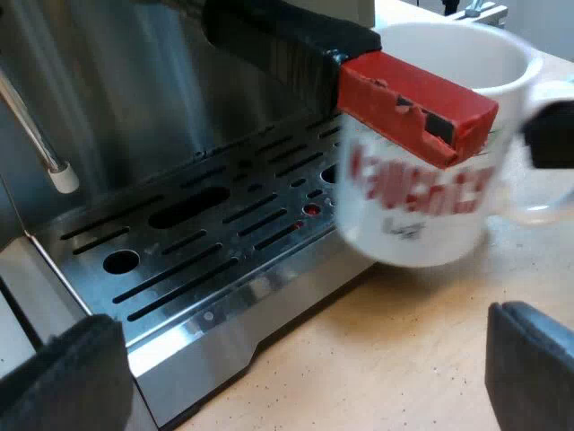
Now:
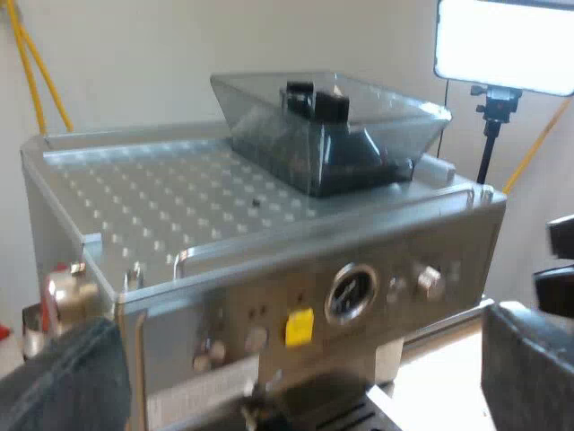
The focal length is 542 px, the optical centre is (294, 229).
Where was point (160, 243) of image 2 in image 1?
out of view
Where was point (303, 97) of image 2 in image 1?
out of view
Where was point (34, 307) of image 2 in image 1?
out of view
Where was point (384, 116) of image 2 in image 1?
out of view
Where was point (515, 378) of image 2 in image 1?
on the gripper
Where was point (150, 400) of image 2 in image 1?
out of view
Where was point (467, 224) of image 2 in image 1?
out of view
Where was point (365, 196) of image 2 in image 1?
out of view
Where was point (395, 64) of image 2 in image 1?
out of view
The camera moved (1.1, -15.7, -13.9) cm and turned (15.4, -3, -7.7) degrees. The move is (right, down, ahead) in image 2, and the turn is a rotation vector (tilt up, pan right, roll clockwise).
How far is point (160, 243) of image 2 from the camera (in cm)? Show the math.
Same point in image 1: out of view, so can't triangulate
Depth ≈ 30.6 cm
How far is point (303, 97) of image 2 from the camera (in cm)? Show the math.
Same point in image 1: out of view, so can't triangulate
Depth ≈ 40.7 cm
